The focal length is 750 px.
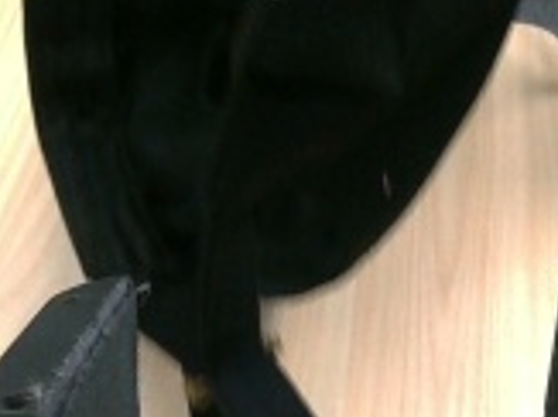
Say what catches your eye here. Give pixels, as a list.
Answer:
- cap [275,80]

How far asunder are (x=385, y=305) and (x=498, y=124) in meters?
0.134

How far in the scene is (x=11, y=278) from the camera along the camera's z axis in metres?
0.334

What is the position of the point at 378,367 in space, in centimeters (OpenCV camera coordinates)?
(4.1, 6.6, 30.4)

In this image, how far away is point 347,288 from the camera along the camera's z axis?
330 millimetres

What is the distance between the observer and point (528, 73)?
425mm

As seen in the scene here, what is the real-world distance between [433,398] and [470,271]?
0.222ft

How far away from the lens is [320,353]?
1.011ft

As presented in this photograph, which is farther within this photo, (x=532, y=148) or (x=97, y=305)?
(x=532, y=148)

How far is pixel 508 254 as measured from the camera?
0.343m

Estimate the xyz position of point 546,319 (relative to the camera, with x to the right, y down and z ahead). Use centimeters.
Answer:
(11.6, 4.9, 31.9)

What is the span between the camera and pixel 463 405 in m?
0.292

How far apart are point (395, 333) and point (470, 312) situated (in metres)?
0.036

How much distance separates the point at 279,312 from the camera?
0.322 meters

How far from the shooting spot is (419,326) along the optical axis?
31.7 cm
